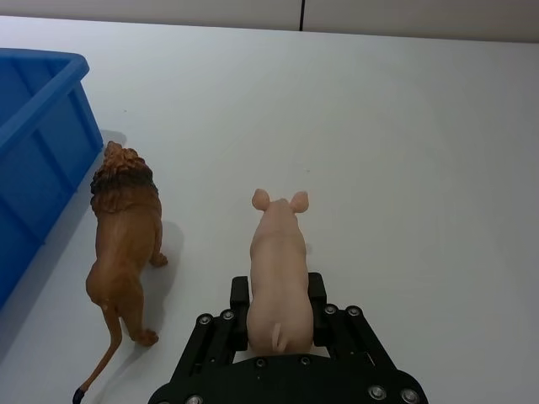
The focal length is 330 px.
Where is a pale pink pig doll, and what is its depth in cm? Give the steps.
Position in the image: (280, 262)
Edge pixels: (250, 272), (307, 272)
Apparent size = 307 - 250 = 57 px
Real size ~ 2.7 cm
Depth = focal length * real size / apparent size = 330 * 2.7 / 57 = 15.6 cm
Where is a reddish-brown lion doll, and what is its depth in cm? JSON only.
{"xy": [124, 236], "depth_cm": 15.8}
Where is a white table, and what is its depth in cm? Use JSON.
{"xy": [421, 127], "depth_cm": 31.1}
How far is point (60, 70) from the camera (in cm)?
23.9
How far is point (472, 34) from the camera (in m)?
0.444
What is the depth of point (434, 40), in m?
0.441
